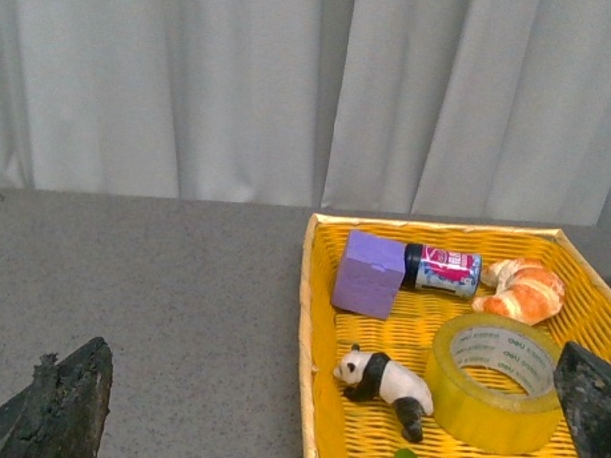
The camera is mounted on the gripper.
1. To get the tape out of the picture by the longest sideways route, do I slide it left or right?
Left
2. If you reflected this image in a mirror held along its side edge, would the reflection show the tape to the right or left of the purple block seen at (370, 272)?
Left
3. Which side of the photo, bottom or top, should a crop start from so that the purple block seen at (370, 272) disappears before the tape?
Top
